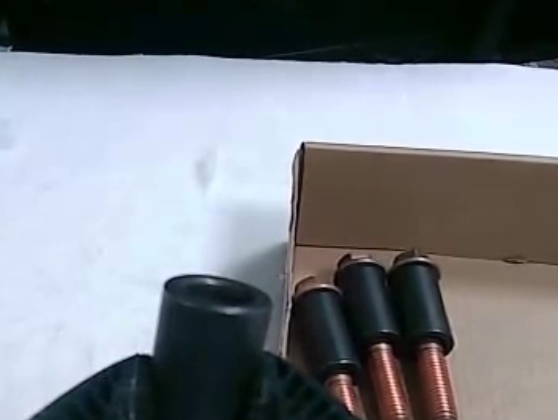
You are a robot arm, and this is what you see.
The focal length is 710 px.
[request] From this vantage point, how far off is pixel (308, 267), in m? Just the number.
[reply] 0.295
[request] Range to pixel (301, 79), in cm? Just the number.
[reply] 42.6
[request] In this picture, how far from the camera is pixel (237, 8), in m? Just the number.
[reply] 0.599
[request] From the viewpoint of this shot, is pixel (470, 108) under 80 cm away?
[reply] yes
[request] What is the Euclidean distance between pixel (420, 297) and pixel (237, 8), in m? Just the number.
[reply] 0.404
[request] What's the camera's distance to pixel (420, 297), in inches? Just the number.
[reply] 10.1
